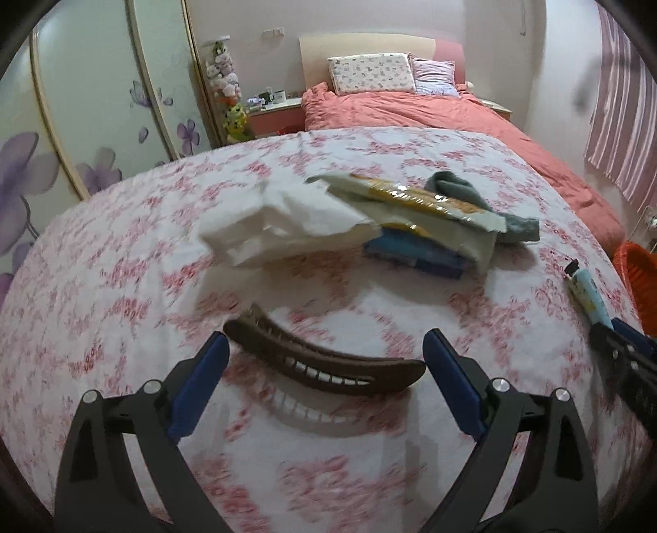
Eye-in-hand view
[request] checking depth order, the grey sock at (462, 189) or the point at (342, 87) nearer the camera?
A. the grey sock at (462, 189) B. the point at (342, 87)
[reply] A
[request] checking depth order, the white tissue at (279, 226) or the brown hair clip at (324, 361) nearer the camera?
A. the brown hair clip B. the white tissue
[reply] A
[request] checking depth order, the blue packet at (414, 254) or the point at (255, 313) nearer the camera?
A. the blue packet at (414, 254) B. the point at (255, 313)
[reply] B
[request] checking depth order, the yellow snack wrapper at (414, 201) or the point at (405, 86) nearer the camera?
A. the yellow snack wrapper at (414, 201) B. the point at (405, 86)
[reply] A
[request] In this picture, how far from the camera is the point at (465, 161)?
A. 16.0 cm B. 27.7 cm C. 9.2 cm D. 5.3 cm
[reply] B
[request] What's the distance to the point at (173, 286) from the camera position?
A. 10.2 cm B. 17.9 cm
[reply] B
